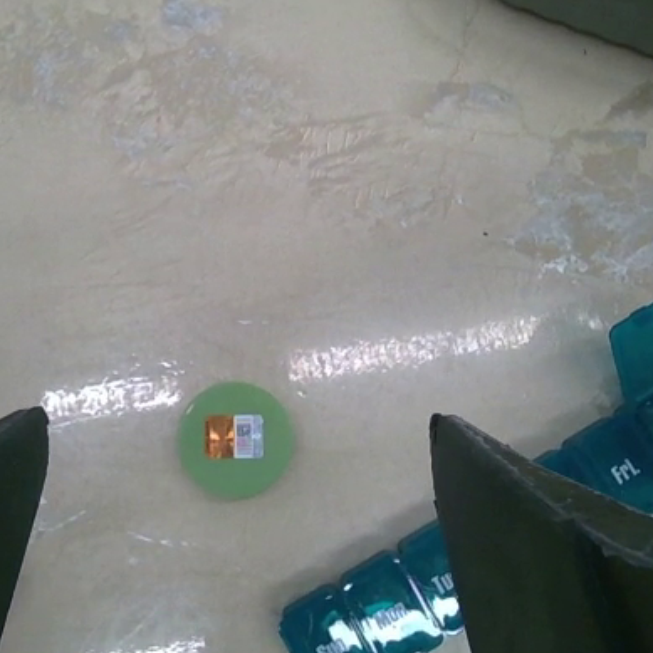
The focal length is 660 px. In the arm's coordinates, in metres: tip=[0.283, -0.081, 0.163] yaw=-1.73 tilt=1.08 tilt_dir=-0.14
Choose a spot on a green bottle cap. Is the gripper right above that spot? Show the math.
Green bottle cap: at (237, 440)
Where the gripper would land: (259, 453)
Error right in the picture ≈ -0.009 m
Error up in the picture ≈ 0.006 m
Picture right, in the arm's axes = (cos(yaw), sin(yaw)) = (cos(-1.73), sin(-1.73)) = (-0.159, -0.987)
Picture up, in the arm's axes = (-sin(yaw), cos(yaw)) = (0.987, -0.159)
Move = error right * picture right + error up * picture up = -0.009 * (-0.159, -0.987) + 0.006 * (0.987, -0.159) = (0.007, 0.008) m
New position = tip + move = (0.283, -0.081) + (0.007, 0.008) = (0.290, -0.073) m
Distance to move = sqrt(0.007^2 + 0.008^2) = 0.011 m
Lined up (within 0.02 m)? 0.011 < 0.02, so yes
